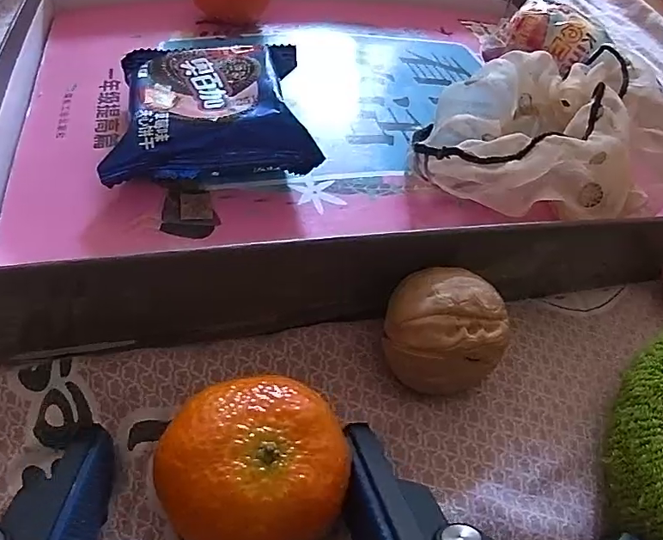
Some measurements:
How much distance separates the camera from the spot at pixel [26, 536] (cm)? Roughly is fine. 7
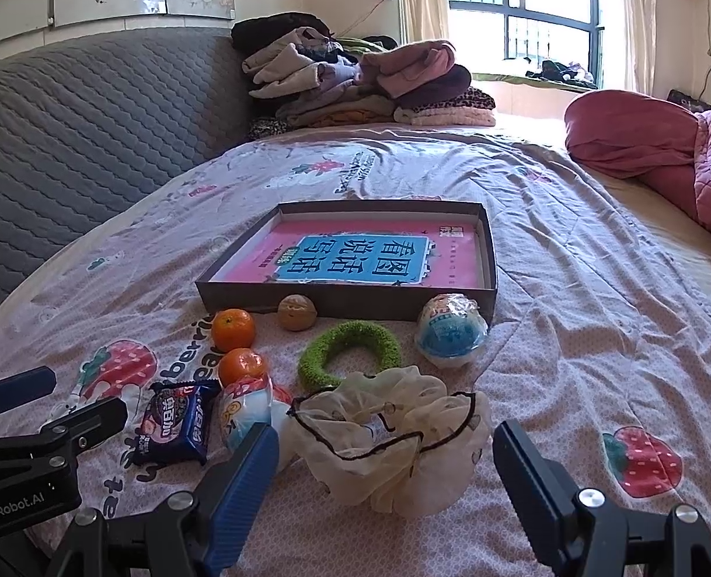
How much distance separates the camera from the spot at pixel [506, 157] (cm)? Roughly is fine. 70
